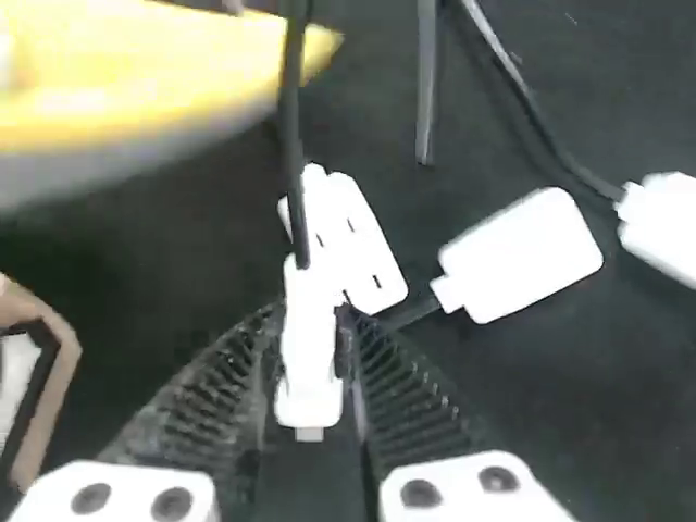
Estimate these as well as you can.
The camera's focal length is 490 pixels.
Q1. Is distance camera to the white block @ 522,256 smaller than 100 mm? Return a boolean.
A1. false

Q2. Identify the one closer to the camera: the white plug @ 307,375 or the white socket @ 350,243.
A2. the white plug

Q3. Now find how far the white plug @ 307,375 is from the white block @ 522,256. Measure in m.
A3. 0.093 m

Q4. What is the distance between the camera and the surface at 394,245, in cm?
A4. 18.9 cm

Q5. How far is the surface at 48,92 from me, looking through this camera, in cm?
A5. 7.3 cm

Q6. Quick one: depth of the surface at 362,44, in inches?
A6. 7.2 in

